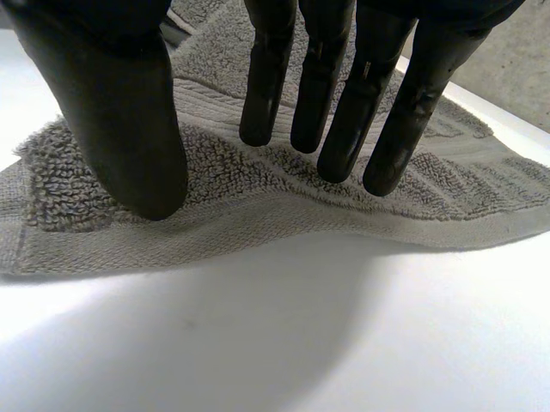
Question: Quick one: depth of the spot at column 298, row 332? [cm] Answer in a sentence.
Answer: Seen from the camera, the spot at column 298, row 332 lies at a depth of 9.8 cm.

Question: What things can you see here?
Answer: black robotic fingers, a grey-brown towel, a white surface

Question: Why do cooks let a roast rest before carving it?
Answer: so it keeps its juices

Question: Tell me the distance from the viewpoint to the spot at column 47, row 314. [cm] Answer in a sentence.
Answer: The spot at column 47, row 314 appears at a camera distance of 7.9 cm.

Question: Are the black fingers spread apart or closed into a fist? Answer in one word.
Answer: apart

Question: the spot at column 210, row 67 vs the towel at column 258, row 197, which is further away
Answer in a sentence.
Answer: Given the spot at column 210, row 67 and the towel at column 258, row 197, the farther one from the lens is the spot at column 210, row 67.

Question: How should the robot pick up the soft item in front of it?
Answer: pinch an edge and lift gently

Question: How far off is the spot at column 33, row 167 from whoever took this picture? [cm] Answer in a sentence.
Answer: Measured from the camera, the spot at column 33, row 167 is 10.0 cm away.

